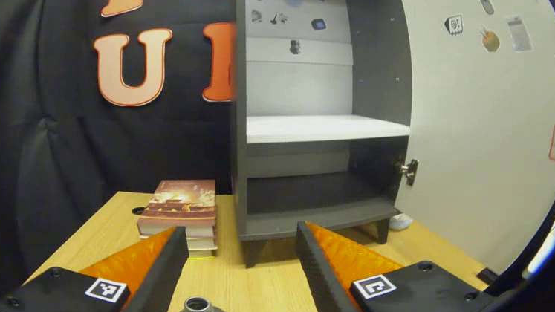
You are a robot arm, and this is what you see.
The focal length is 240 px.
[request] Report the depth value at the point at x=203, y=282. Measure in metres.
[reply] 0.417 m, roughly.
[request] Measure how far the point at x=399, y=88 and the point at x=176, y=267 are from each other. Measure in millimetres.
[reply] Straight line: 539 mm.
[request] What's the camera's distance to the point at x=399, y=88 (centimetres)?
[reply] 46.6 cm from the camera.
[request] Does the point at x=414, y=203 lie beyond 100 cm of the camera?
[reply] Nope.
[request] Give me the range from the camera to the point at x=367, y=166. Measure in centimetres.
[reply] Approximately 62.2 cm.
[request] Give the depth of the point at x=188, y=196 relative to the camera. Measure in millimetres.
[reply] 559 mm.
